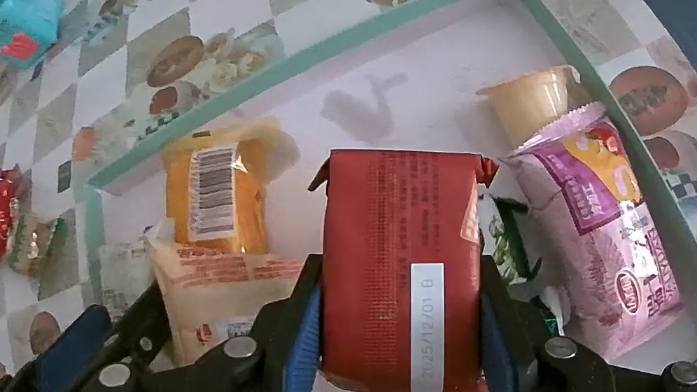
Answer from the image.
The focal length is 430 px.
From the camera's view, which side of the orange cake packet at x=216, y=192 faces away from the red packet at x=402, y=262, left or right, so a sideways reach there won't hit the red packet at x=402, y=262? left
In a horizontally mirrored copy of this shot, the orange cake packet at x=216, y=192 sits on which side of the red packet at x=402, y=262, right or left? right
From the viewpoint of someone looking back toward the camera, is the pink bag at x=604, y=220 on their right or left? left
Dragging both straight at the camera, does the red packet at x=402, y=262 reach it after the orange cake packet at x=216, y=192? no
